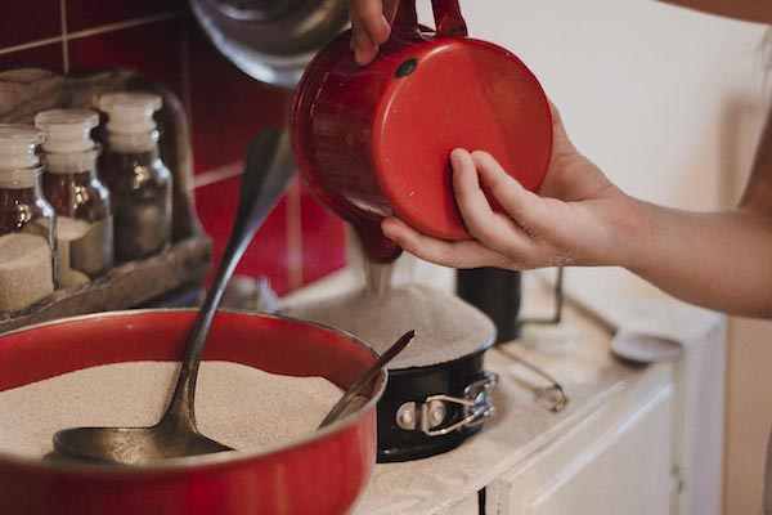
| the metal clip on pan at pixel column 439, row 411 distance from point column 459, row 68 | 24.3 centimetres |
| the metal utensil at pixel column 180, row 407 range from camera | 96.6 centimetres |
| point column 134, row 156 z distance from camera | 113.2 centimetres |
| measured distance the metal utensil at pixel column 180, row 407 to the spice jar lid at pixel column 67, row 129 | 21.2 centimetres |
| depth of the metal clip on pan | 109.3 centimetres |
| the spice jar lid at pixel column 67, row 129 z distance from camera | 106.7 centimetres |
